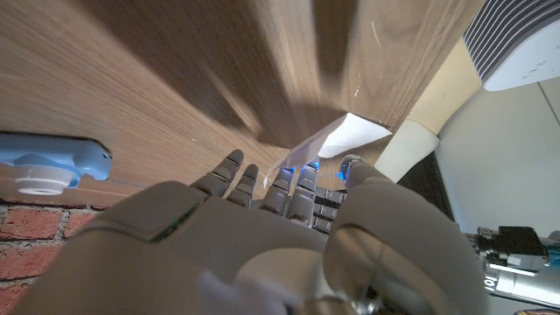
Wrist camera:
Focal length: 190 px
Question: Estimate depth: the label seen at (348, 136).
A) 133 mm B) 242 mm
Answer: B)

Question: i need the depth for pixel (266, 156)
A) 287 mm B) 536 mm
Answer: A)

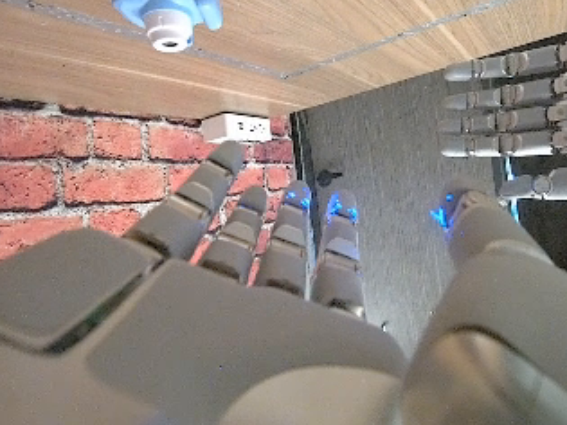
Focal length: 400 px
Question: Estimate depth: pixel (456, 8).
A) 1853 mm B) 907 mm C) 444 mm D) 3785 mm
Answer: C)

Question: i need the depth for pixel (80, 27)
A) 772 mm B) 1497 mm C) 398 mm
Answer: C)

